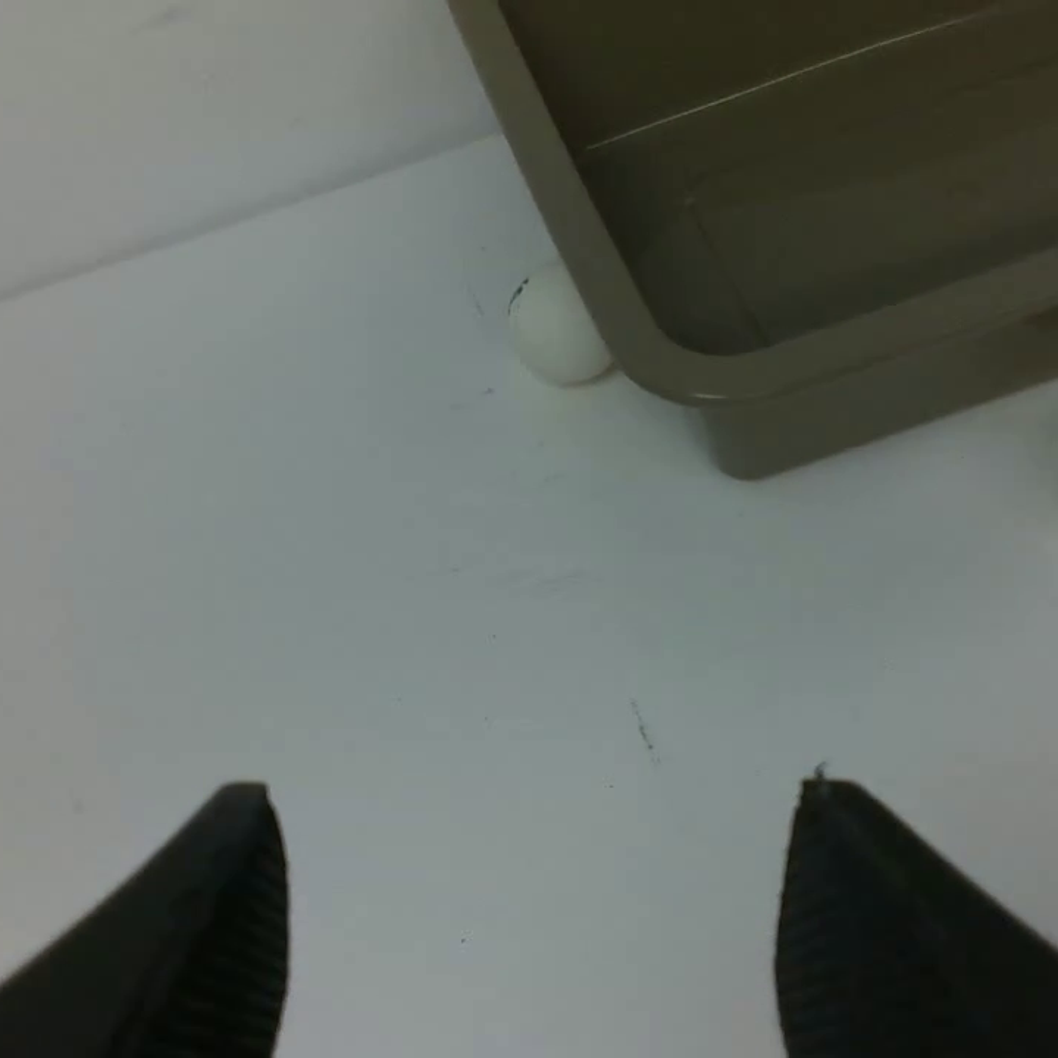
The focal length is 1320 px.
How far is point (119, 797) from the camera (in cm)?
39.7
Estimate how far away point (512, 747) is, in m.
0.387
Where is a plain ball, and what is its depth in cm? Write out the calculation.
Pixel: (559, 343)
Opposite edges: (526, 280), (578, 382)
Apparent span = sqrt((578 - 526)**2 + (382 - 280)**2) = 114 px
Physical span ~ 3.8 cm
Depth = focal length * physical span / apparent span = 1320 * 3.8 / 114 = 44.0 cm
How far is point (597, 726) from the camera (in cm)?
38.6
